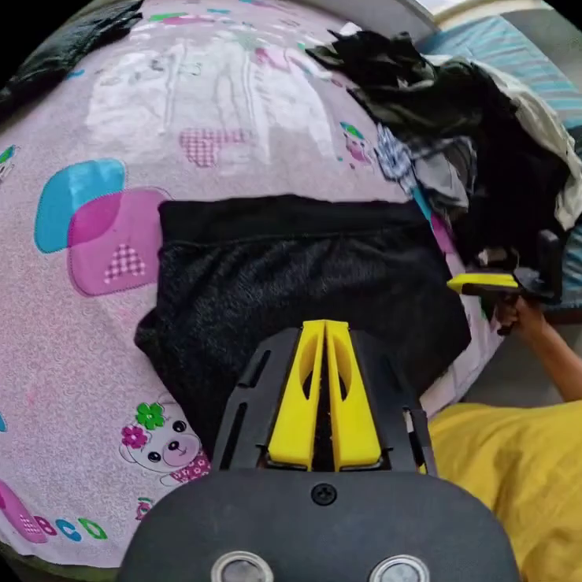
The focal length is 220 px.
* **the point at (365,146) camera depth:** 35.0cm
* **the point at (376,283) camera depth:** 25.1cm
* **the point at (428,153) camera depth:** 38.7cm
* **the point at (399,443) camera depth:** 5.3cm
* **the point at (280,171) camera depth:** 25.2cm
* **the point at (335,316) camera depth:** 21.9cm
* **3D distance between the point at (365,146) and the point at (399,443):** 44.4cm
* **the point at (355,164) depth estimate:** 31.8cm
